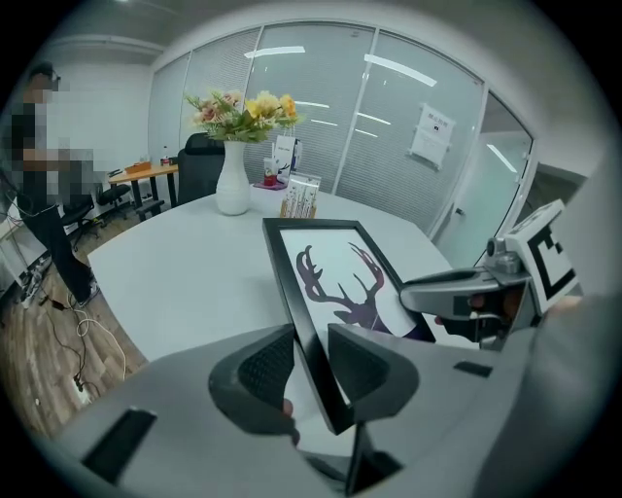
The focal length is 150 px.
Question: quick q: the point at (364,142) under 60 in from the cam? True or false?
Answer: true

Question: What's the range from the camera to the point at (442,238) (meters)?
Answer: It's about 1.787 m away.

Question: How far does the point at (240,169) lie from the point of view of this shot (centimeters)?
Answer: The point at (240,169) sits about 34.6 cm away.

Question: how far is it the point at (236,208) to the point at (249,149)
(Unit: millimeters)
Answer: I get 1201 mm.

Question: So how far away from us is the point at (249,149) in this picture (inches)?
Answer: That's 45.9 in.

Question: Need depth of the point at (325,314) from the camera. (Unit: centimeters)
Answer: I'd say 12.4 cm.

